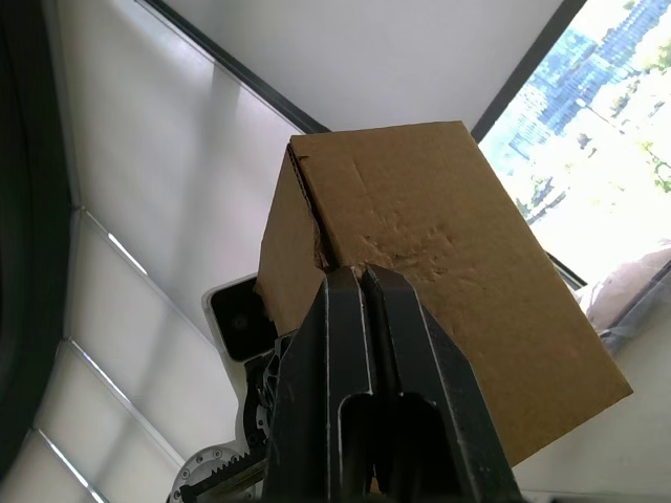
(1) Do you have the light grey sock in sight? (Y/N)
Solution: N.
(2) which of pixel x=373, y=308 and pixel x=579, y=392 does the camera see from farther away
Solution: pixel x=579, y=392
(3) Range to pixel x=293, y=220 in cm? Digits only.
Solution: 13.0
